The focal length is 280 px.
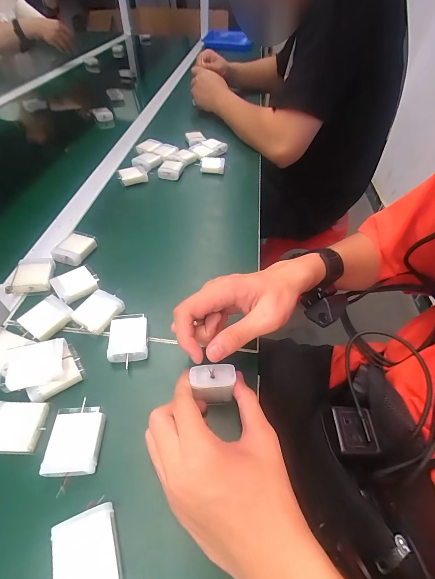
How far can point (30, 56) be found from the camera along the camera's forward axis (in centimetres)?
127.0

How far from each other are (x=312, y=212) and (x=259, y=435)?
79.5 cm

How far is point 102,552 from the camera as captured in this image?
0.633 ft

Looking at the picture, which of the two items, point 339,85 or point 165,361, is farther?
point 339,85

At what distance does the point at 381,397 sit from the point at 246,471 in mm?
225

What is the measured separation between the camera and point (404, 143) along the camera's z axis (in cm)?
155.3

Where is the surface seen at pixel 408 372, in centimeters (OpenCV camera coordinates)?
(25.1, 10.9, 36.5)

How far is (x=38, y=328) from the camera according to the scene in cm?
30.9

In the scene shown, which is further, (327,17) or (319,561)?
(327,17)

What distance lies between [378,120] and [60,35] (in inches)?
49.71

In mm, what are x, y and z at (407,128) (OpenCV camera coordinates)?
(1040, -879, 1516)

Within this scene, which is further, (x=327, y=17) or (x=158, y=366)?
(x=327, y=17)

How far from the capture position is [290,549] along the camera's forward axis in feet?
0.57

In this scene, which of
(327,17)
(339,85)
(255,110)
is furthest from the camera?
(255,110)

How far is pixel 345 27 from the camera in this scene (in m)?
0.50

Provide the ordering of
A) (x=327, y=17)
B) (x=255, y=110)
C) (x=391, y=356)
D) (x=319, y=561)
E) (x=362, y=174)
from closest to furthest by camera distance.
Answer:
1. (x=319, y=561)
2. (x=391, y=356)
3. (x=327, y=17)
4. (x=255, y=110)
5. (x=362, y=174)

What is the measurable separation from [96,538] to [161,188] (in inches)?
20.49

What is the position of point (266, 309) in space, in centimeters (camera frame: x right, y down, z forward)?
(4.3, 1.7, 24.6)

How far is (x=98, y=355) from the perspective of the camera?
0.31 m

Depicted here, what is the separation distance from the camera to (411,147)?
155.7cm

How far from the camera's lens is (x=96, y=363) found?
30.5cm

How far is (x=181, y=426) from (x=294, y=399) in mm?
248

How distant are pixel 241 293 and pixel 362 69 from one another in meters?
0.63
